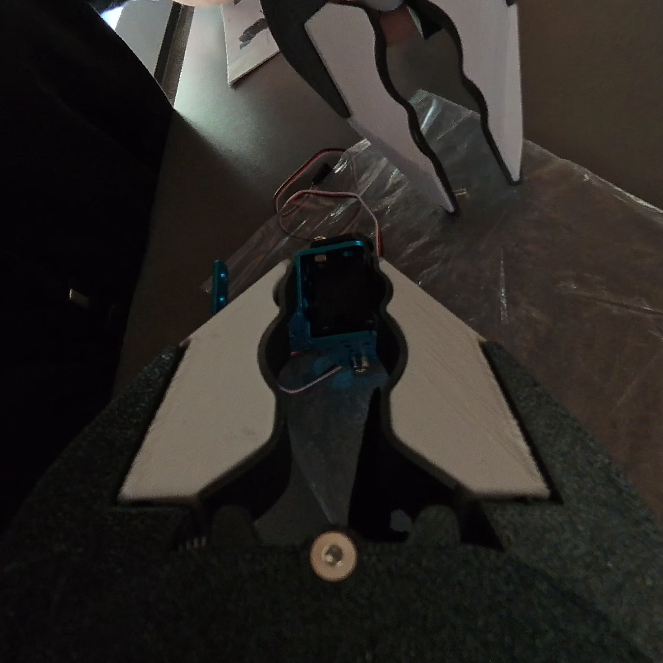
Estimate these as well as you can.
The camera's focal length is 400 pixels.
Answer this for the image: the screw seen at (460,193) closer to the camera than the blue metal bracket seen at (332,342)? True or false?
False.

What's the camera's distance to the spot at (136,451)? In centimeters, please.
Approximately 7.2cm.

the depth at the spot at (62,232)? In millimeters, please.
Approximately 247mm.

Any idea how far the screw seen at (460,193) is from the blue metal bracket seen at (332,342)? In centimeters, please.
Approximately 10.6cm.

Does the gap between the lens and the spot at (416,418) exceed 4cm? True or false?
True.

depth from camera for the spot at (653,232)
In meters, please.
Approximately 0.142m.

